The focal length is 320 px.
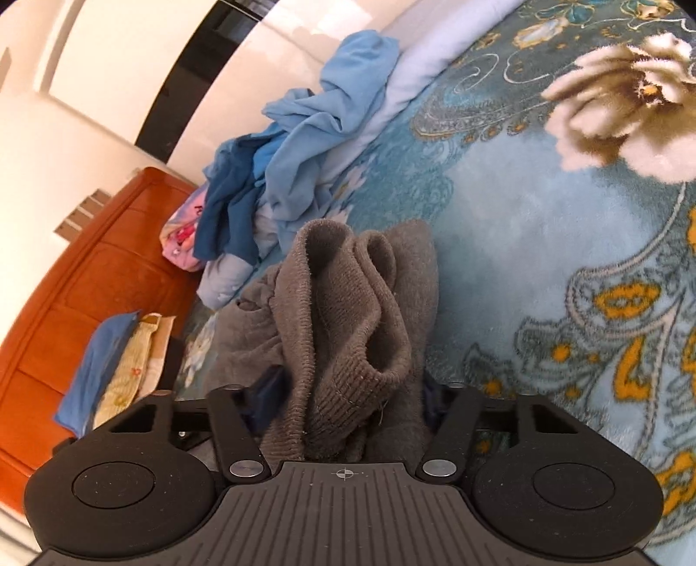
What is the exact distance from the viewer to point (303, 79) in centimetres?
144.6

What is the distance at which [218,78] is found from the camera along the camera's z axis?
139.7 cm

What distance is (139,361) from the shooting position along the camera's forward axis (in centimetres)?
70.9

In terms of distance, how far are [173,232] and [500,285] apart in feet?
4.246

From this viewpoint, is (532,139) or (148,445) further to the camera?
(532,139)

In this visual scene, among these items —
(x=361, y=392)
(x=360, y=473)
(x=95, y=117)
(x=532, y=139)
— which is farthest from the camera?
(x=95, y=117)

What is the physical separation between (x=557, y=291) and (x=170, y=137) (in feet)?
6.957

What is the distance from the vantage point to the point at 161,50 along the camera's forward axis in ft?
3.984

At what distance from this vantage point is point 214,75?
54.39 inches

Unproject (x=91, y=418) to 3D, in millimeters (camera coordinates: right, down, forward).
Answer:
(-608, 290, 568)

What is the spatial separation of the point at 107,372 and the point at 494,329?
2.795 ft

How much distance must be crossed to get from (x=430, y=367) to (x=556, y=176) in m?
0.123

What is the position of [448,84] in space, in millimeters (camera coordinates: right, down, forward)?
(125, -256, 316)

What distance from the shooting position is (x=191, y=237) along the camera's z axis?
3.740 ft

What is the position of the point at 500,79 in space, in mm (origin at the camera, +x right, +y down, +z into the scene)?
(147, -204, 229)

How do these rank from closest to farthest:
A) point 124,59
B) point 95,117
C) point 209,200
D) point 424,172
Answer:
point 424,172, point 209,200, point 124,59, point 95,117

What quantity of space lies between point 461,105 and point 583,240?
0.227m

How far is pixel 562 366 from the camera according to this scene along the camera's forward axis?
10.1 centimetres

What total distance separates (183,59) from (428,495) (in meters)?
2.053

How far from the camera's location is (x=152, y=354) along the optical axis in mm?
744

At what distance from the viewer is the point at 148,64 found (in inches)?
49.59

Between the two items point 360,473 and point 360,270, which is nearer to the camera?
point 360,473

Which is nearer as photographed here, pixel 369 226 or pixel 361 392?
pixel 361 392
